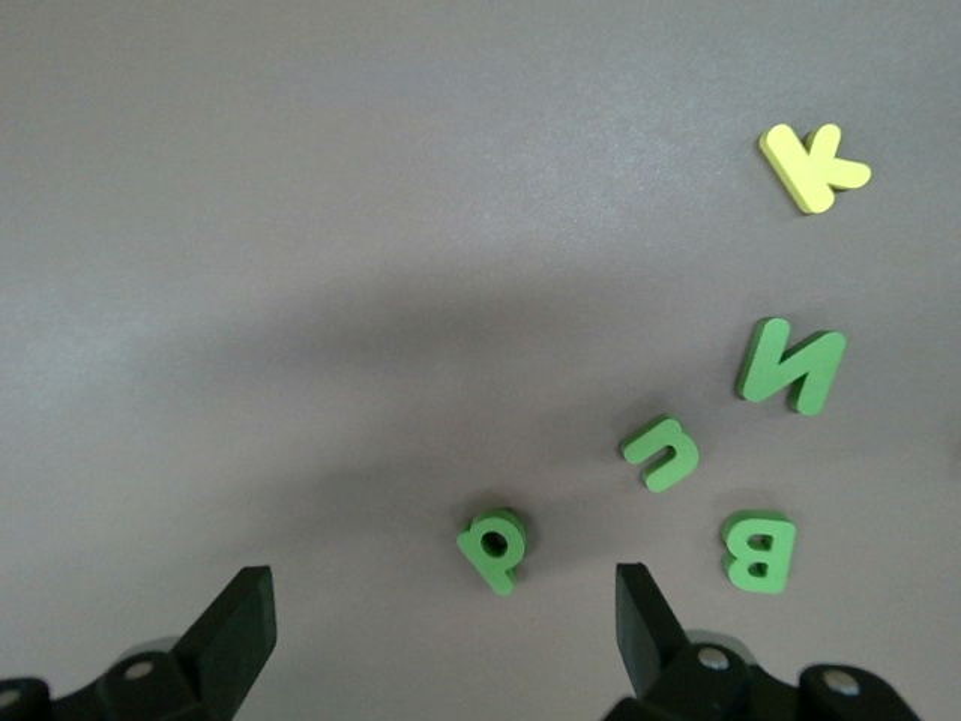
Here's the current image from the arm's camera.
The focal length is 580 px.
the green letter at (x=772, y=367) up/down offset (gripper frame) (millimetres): 53 up
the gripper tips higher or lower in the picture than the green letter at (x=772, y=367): lower
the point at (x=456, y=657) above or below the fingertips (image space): below
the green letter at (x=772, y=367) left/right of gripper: right
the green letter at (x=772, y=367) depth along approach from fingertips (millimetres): 51
